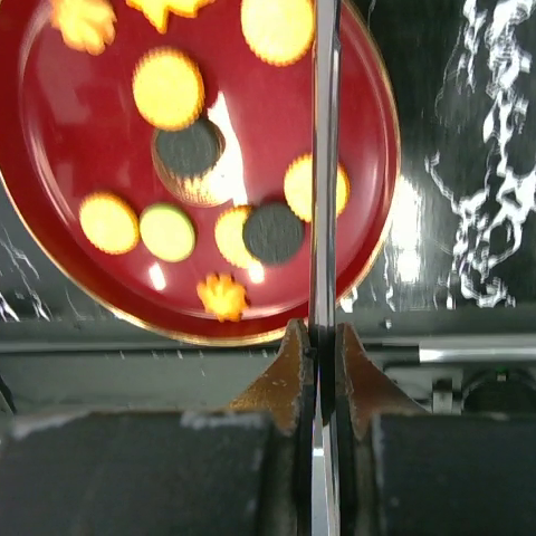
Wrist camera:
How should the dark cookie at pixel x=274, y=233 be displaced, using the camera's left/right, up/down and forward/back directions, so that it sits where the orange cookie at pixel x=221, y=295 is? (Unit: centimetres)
5.0 cm to the left, then 4.8 cm down, then 4.4 cm forward

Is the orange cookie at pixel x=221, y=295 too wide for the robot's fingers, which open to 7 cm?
no

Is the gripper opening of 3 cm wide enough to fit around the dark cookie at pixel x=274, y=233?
no

